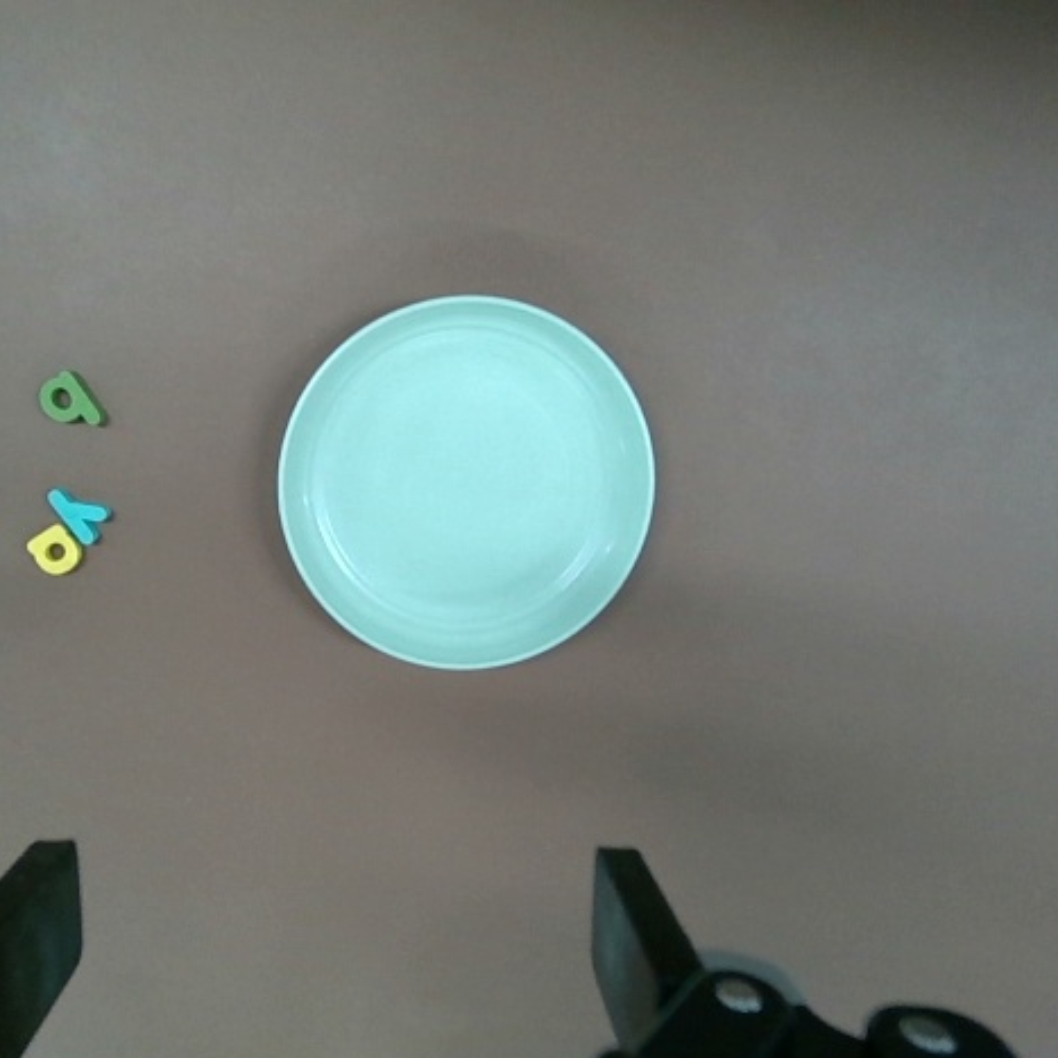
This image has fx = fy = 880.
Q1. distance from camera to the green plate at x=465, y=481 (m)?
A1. Somewhere near 0.482 metres.

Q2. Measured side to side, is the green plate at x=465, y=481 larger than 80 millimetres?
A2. yep

